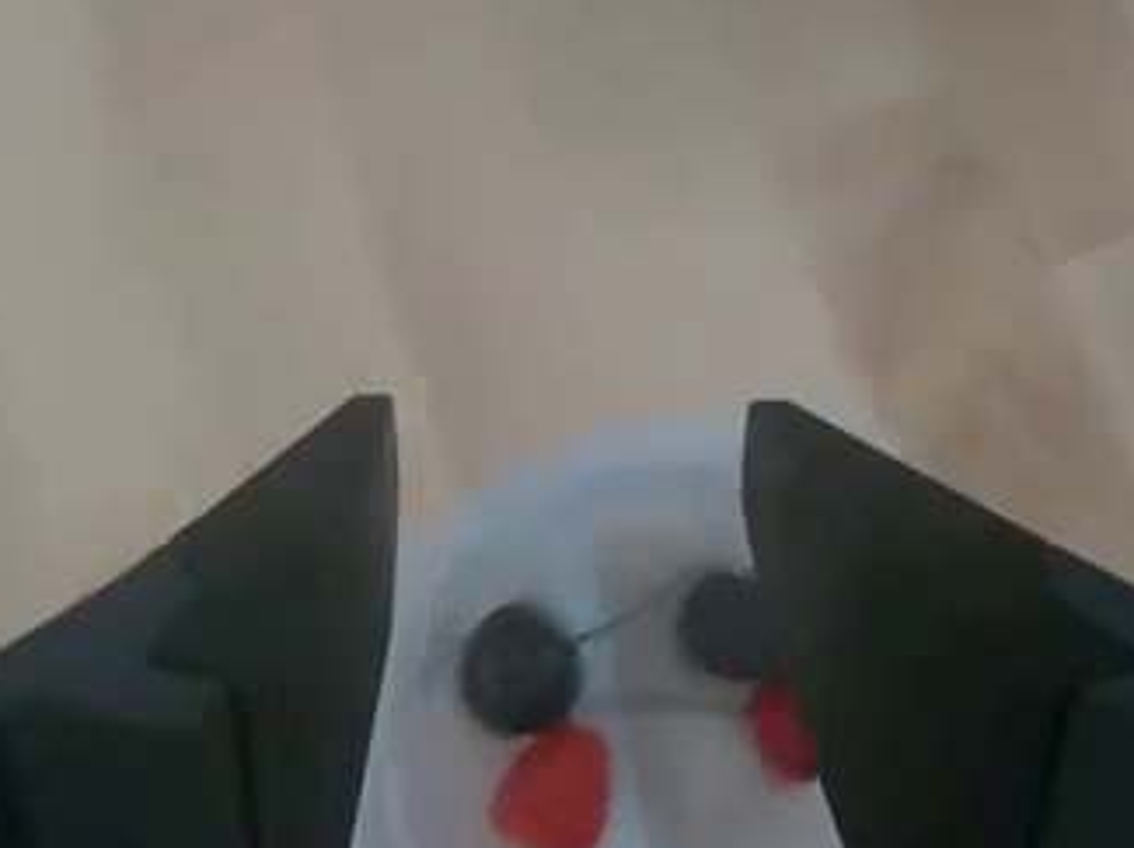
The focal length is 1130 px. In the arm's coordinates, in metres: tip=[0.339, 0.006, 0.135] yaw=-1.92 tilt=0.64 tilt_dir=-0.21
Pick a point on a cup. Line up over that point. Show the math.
Cup: pixel (587, 594)
Where the gripper would land: (596, 539)
Error right in the image ≈ -0.002 m
Error up in the image ≈ -0.011 m
Image right, in the arm's axes = (cos(yaw), sin(yaw)) = (cos(-1.92), sin(-1.92)) = (-0.342, -0.940)
Image up, in the arm's axes = (-sin(yaw), cos(yaw)) = (0.940, -0.342)
Move = error right × image right + error up × image up = -0.002 × (-0.342, -0.940) + (-0.011) × (0.940, -0.342) = (-0.010, 0.006) m
Target = tip + move = (0.339, 0.006) + (-0.010, 0.006) = (0.329, 0.012) m
Distance to move = √((-0.010)² + 0.006²) = 0.012 m
Already lined up (within 0.02 m)? 0.012 < 0.02, so yes
